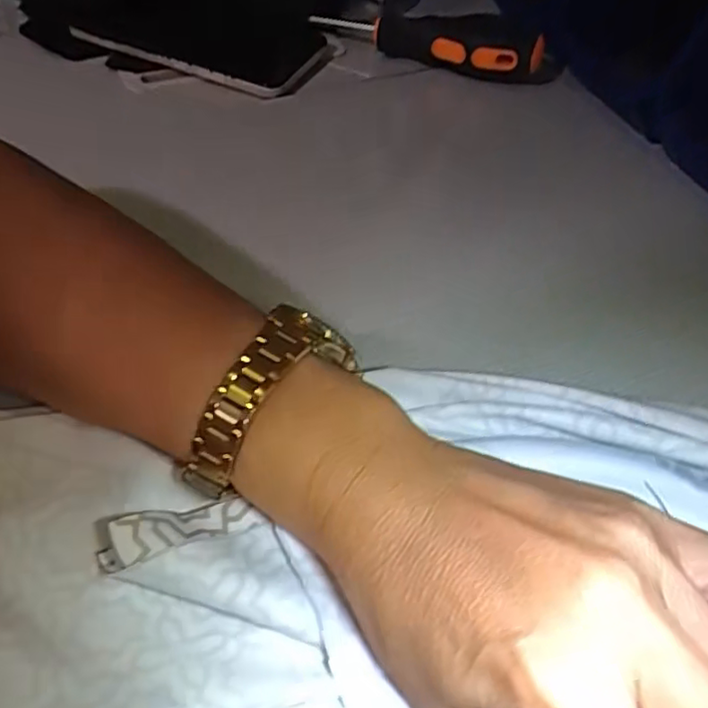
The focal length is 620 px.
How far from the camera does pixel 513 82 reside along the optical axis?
15.92 inches

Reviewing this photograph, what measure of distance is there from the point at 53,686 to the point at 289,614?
6.7 centimetres

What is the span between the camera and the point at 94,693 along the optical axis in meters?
0.159

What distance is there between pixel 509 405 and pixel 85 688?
0.526 ft

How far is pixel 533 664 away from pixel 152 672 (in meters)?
0.101

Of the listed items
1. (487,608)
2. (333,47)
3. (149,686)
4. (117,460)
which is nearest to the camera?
(487,608)

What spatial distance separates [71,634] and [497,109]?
39.9 cm

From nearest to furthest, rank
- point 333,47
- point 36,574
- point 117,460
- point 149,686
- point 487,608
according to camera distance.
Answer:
point 487,608
point 149,686
point 36,574
point 117,460
point 333,47

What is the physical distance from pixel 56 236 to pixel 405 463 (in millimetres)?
144

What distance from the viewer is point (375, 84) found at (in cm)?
45.4

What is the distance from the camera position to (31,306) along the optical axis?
0.202 meters

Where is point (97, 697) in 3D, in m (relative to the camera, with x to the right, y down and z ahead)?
(-0.069, 0.092, 0.159)

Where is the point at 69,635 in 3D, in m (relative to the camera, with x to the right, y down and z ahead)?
(-0.081, 0.080, 0.169)

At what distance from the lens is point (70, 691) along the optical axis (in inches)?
6.33

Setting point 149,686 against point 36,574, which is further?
point 36,574

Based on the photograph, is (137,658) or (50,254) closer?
(137,658)

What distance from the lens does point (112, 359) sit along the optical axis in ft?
0.677

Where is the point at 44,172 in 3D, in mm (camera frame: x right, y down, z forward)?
(-114, -66, 229)

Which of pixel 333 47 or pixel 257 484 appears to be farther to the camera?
pixel 333 47

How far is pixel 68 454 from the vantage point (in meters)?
0.210

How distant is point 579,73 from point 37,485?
0.370 m

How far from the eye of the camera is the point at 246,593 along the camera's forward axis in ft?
0.571

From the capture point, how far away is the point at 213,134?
0.445 meters
